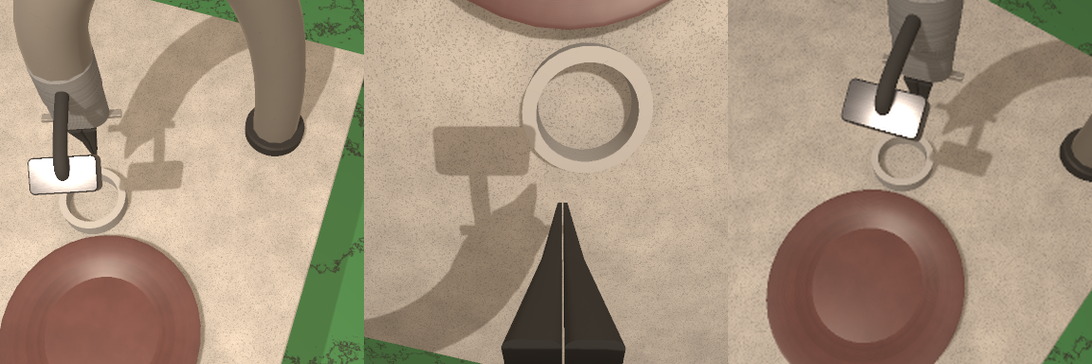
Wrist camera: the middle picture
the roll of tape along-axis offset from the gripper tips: 8.7 cm
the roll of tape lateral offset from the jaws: right 3.9 cm
